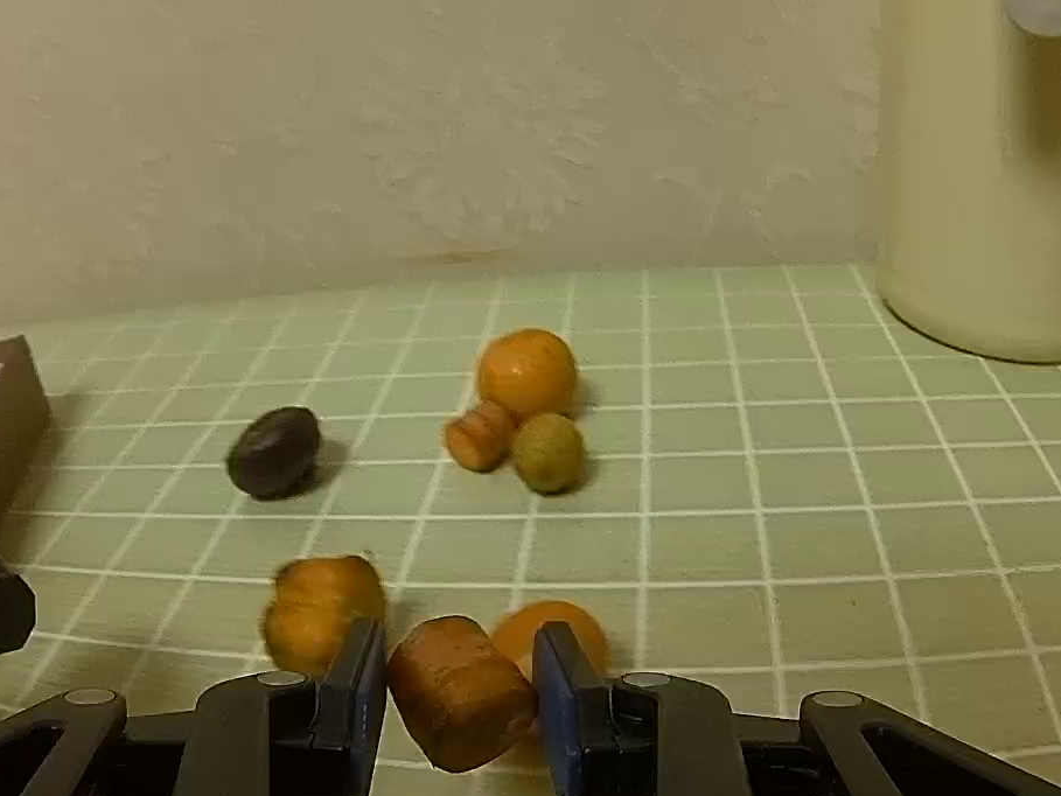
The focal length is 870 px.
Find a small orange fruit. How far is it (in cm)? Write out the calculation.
Pixel: (530, 370)
Edges: (477, 374), (577, 374)
Span in the image = 577 - 477 = 100 px
True span: about 3.7 cm
Depth = focal length * true span / span in the image = 870 * 3.7 / 100 = 32.2 cm
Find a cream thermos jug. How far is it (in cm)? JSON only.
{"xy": [971, 43], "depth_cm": 26.6}
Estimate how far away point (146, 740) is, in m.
0.087
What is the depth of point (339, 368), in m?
0.407
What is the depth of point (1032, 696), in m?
0.184
